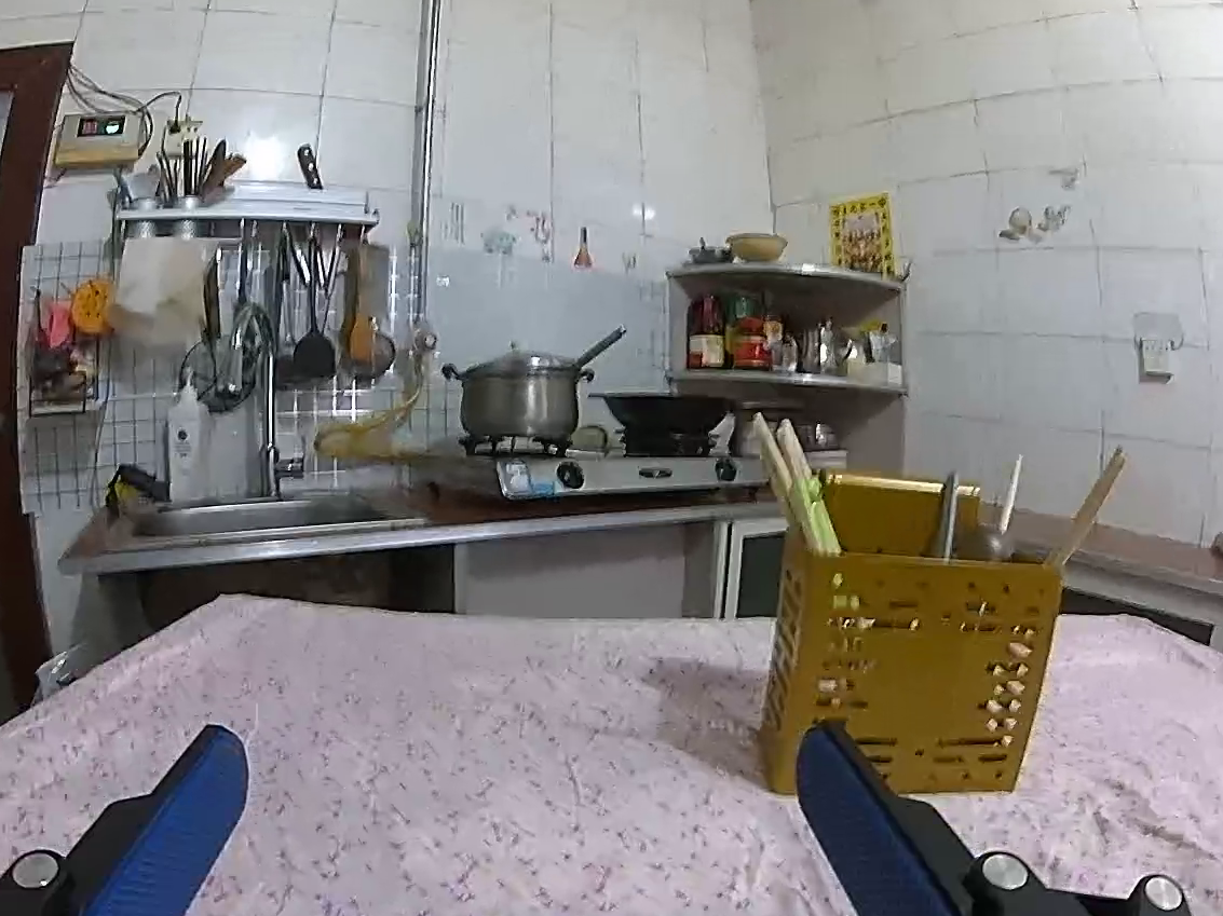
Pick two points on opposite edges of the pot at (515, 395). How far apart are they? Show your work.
True span ≈ 17.4 cm
Edge pixels: (534, 354), (549, 440)
Span in pixels = sqrt((549 - 534)^2 + (440 - 354)^2) = 87 px
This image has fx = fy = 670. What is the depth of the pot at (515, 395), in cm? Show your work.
Depth = focal length * true span / span in pixels = 670 * 17.4 / 87 = 134.0 cm
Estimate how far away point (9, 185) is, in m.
0.983
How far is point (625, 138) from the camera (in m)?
1.756
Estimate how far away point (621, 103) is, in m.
1.724
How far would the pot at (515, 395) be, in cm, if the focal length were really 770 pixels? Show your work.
Depth = focal length * true span / span in pixels = 770 * 17.4 / 87 = 154.0 cm
